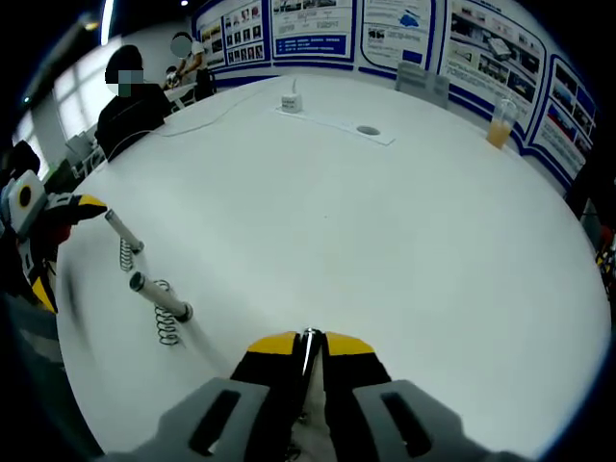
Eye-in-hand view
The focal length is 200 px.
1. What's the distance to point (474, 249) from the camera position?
15.9 cm
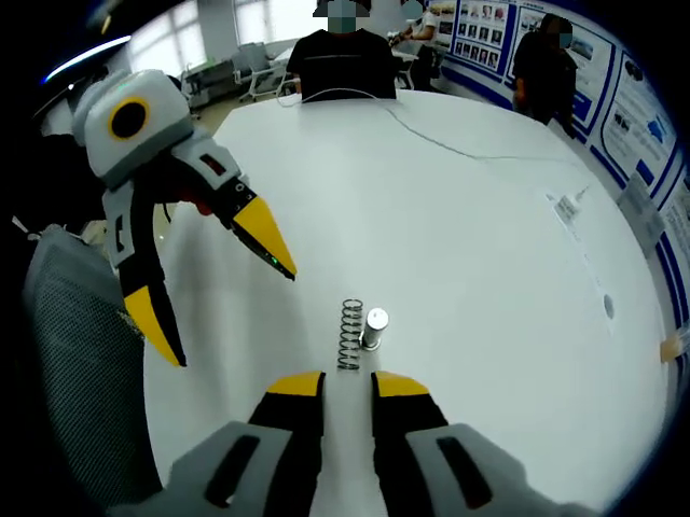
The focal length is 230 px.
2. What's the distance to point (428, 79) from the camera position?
155.7 cm
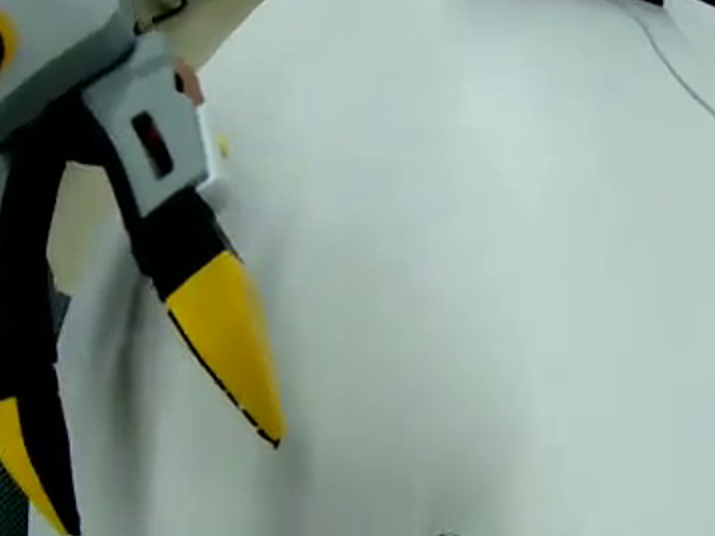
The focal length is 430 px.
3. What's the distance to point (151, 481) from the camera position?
15.2 cm
